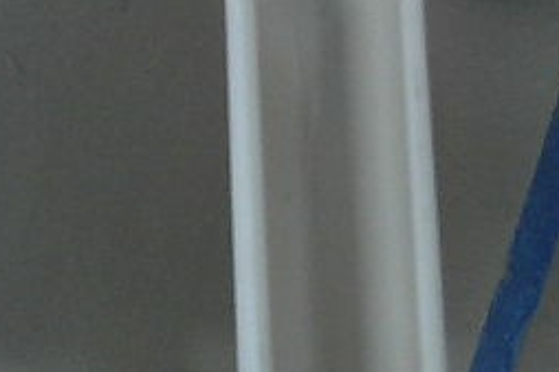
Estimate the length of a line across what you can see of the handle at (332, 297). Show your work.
True size: about 2.9 cm
Edges: (235, 303), (437, 291)
Size in pixels = sqrt((437 - 235)^2 + (303 - 291)^2) = 202 px
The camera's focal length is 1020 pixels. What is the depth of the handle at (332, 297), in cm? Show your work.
Depth = focal length * true size / size in pixels = 1020 * 2.9 / 202 = 14.6 cm
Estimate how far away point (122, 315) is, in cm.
23.0
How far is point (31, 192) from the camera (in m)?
0.227
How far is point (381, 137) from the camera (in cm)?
15.6
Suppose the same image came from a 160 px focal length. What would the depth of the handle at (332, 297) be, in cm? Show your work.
Depth = focal length * true size / size in pixels = 160 * 2.9 / 202 = 2.3 cm
